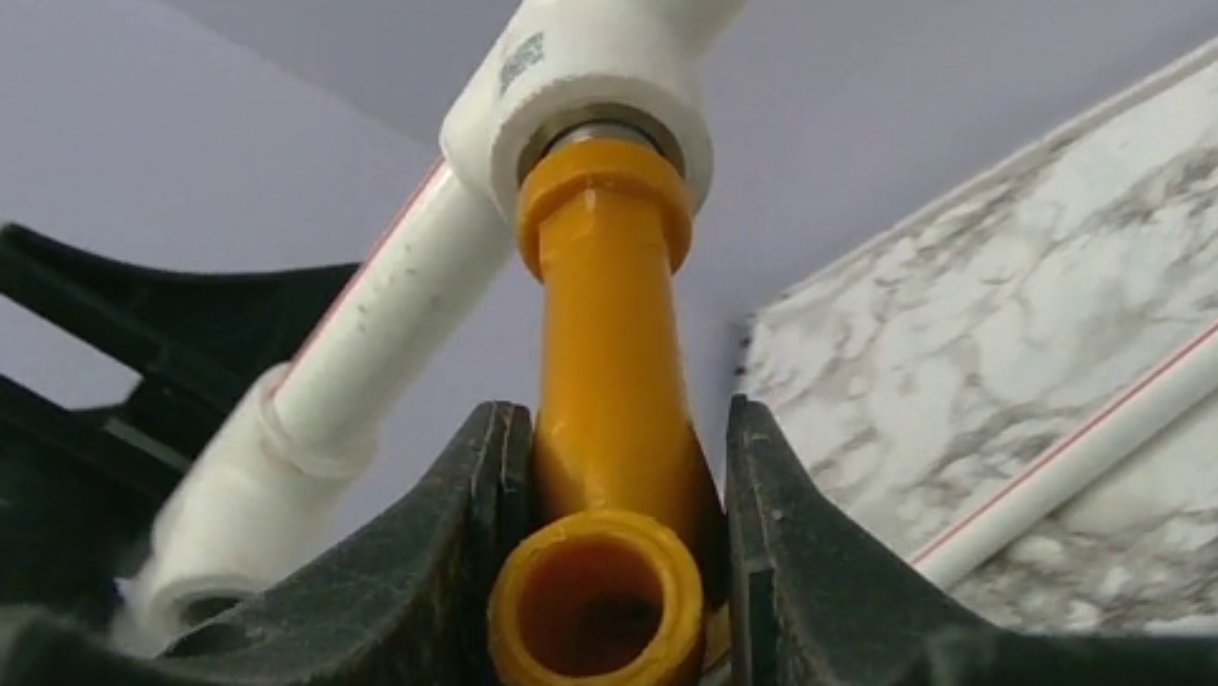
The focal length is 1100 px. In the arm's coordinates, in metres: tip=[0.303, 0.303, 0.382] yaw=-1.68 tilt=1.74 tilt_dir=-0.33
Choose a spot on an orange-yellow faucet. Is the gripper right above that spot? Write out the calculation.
Orange-yellow faucet: pixel (611, 586)
Spot straight below the gripper: (636, 429)
Offset right in the picture ≈ 0.010 m (measured in the arm's xy plane; from this camera angle, the point appears left of the landing spot)
Offset up in the picture ≈ -0.038 m
Picture right, in the arm's axes = (cos(yaw), sin(yaw)) = (cos(-1.68), sin(-1.68)) = (-0.109, -0.994)
Picture up, in the arm's axes = (-sin(yaw), cos(yaw)) = (0.994, -0.109)
Move = offset right × picture right + offset up × picture up = 0.010 × (-0.109, -0.994) + (-0.038) × (0.994, -0.109) = (-0.039, -0.006) m
Goal = tip + move = (0.303, 0.303) + (-0.039, -0.006) = (0.264, 0.297) m
Length of the move = √((-0.039)² + (-0.006)²) = 0.039 m
Lined up (within 0.02 m)? 0.039 ≥ 0.02, so no
